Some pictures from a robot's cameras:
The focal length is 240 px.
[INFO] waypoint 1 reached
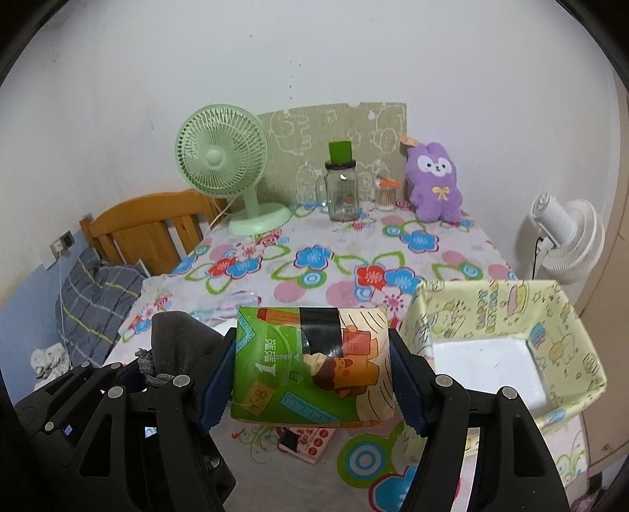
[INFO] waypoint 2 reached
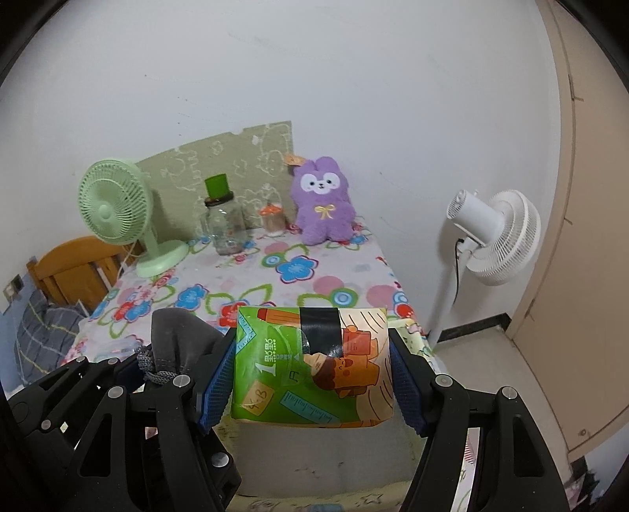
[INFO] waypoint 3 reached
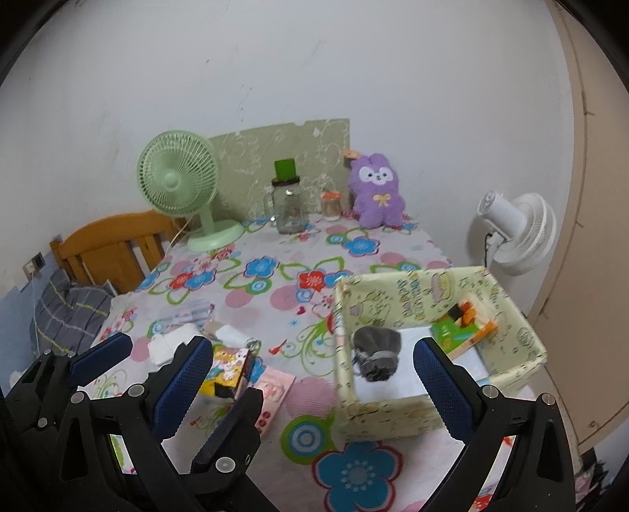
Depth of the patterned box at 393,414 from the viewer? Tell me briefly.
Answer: I'd estimate 13.7 centimeters.
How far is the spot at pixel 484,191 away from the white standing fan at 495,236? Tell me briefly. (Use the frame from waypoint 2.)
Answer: The distance is about 24.4 centimeters.
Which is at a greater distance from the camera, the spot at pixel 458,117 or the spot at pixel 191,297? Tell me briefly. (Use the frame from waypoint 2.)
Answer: That's the spot at pixel 458,117.
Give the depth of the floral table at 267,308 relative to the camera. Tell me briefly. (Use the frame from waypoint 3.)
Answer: 38.5 centimeters, roughly.
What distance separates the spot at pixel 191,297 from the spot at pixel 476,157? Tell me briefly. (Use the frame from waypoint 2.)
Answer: Roughly 87.0 centimeters.
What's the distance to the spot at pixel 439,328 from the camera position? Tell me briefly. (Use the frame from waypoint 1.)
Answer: Roughly 23.4 centimeters.
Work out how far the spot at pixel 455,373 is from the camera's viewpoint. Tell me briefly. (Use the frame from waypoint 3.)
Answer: Close to 7.4 centimeters.
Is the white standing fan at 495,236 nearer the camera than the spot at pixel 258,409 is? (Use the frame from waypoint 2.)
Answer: No.
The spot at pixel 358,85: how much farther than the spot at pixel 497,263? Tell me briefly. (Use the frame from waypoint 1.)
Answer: The spot at pixel 358,85 is farther by 11.4 centimeters.
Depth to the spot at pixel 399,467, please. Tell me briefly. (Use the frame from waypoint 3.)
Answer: It's roughly 16.3 centimeters from the lens.
